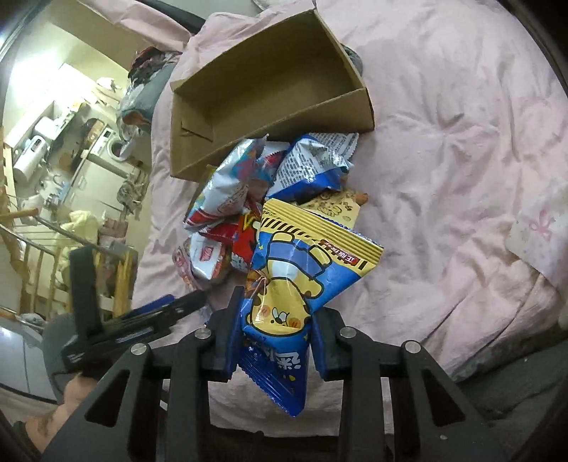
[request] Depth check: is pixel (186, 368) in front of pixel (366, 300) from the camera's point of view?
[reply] Yes.
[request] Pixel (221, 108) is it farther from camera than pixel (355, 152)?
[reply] Yes.
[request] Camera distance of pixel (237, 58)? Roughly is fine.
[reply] Approx. 26 centimeters.
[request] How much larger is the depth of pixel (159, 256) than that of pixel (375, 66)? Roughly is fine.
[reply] Approx. 12 centimeters.
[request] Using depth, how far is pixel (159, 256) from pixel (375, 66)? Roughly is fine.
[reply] Approx. 52 centimeters.
